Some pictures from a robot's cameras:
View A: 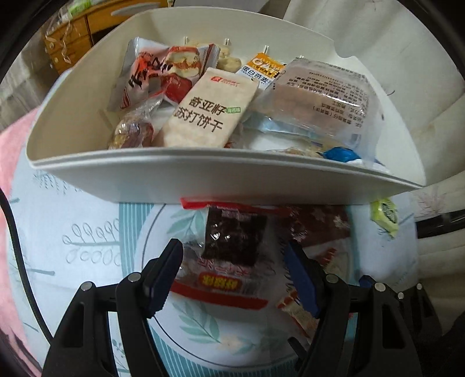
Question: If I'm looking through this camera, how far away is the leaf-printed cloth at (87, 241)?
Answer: Looks like 112 millimeters.

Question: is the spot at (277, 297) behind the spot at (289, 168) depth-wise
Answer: Yes.

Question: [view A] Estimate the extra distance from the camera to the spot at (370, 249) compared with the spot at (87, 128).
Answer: Around 48 millimeters deeper.

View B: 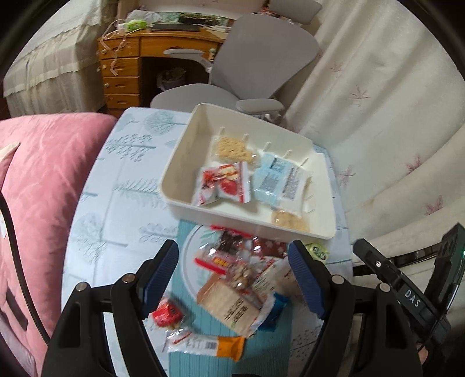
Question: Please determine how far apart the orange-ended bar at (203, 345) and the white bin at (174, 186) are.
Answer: About 284 millimeters apart.

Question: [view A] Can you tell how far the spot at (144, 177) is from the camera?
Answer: Looks like 72 millimeters.

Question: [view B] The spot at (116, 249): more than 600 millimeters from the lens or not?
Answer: No.

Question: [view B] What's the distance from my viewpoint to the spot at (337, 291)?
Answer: It's roughly 62 millimeters from the lens.

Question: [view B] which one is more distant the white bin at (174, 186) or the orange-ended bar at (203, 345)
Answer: the white bin

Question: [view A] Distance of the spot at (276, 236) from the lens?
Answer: 128 millimeters or so.

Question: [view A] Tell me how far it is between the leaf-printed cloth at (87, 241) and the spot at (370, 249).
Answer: It comes to 287 millimeters.

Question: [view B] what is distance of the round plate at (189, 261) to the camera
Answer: About 288 millimeters from the camera.

